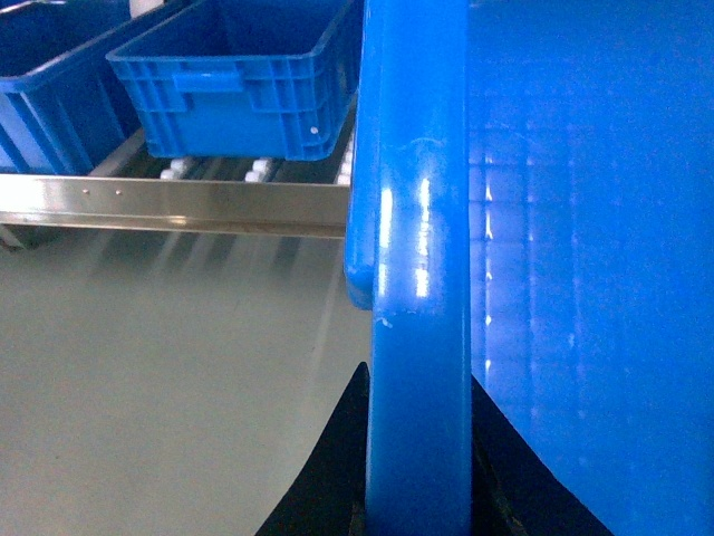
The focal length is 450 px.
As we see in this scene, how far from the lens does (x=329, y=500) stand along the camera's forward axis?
2.43 inches

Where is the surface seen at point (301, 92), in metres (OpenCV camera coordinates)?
(-0.098, -0.279, 0.672)

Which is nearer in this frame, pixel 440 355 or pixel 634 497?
pixel 440 355

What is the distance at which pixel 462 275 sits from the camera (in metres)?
0.07

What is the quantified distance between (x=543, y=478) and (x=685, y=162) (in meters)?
0.25

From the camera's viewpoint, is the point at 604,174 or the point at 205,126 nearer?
the point at 604,174

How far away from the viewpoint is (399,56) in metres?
0.08

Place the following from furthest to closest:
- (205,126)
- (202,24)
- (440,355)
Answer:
(202,24) > (205,126) > (440,355)

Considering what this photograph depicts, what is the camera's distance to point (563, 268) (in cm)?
22.7

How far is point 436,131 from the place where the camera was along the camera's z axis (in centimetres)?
7.8

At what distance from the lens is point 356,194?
85mm

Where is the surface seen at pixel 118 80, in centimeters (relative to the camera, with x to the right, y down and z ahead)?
(-41.7, -33.2, 75.0)

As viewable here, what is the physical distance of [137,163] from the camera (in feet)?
2.52

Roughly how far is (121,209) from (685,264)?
786mm

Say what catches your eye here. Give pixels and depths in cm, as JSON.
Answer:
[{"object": "ribbed blue plastic bin", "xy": [240, 78], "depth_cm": 64.2}]

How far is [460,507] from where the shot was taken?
0.06 meters

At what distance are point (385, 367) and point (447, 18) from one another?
64 mm

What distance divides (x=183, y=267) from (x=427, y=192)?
1.01 meters
